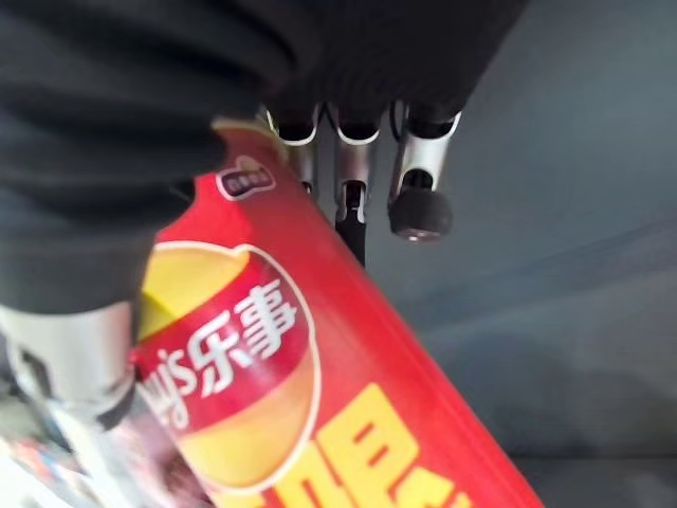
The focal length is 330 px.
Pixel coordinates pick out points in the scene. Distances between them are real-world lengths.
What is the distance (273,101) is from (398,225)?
0.192ft

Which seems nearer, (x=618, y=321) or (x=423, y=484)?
(x=423, y=484)

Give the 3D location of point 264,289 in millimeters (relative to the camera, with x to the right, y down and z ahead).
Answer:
(-13, 4, 75)

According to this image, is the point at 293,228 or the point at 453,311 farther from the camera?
the point at 453,311

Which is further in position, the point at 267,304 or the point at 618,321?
the point at 618,321

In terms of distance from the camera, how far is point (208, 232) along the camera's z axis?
0.075 m

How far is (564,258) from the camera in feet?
0.905

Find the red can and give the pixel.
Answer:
(317, 403)

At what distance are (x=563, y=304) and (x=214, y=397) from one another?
12.49 inches

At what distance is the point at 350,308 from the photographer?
0.261 ft

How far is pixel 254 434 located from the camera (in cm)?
7.2

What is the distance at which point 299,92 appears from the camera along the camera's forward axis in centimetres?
6.9

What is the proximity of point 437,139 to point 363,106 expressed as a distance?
0.133ft

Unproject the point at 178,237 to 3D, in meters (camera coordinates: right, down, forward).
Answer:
(-0.032, -0.007, 0.075)

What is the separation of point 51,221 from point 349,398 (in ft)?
0.202

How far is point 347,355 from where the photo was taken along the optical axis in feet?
0.247

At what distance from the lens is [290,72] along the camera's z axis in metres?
0.055

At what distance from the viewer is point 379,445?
72 millimetres
